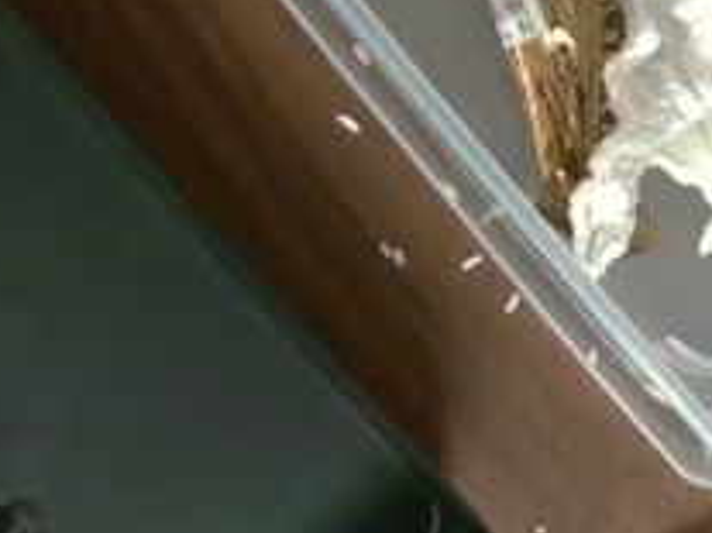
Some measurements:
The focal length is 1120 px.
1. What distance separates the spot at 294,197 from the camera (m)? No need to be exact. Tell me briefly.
Around 0.32 m.
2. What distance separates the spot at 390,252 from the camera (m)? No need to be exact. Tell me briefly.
Around 0.33 m.
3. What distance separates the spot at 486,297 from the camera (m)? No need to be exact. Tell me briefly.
Around 0.33 m.
